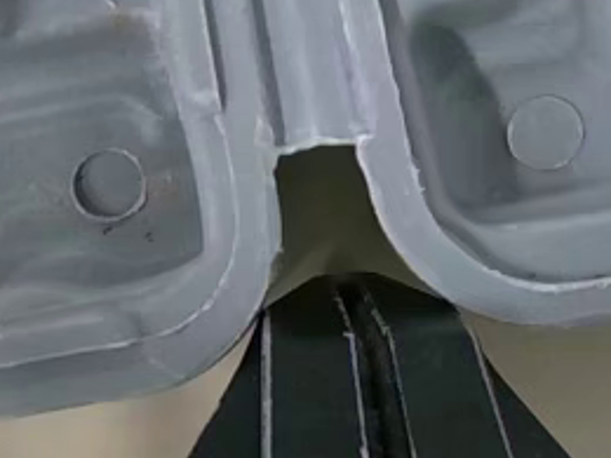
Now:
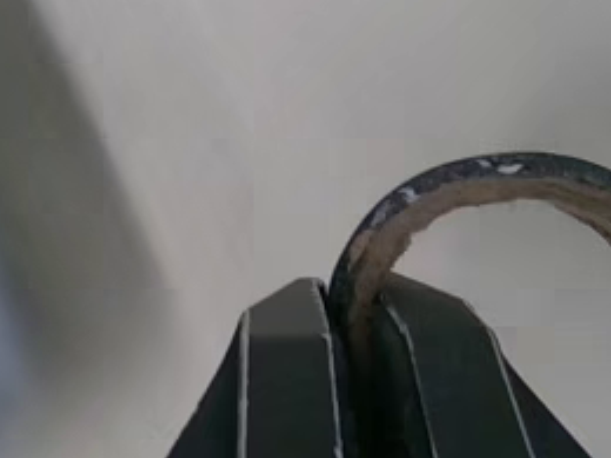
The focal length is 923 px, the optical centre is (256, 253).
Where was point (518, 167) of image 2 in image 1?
moved
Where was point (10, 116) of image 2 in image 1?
out of view
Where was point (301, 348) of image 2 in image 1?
on the gripper
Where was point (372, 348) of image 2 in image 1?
on the gripper
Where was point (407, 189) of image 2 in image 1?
moved
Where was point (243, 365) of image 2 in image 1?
on the gripper
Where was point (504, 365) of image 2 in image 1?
on the gripper
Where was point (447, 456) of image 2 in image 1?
on the gripper
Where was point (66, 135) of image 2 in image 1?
out of view
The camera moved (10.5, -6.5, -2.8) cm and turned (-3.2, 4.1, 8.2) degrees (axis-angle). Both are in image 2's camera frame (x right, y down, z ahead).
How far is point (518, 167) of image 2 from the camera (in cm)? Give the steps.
In image 1: it moved, so can't triangulate
Depth ≈ 8.8 cm
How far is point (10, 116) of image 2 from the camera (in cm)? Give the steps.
In image 1: out of view, so can't triangulate
Depth ≈ 12.8 cm
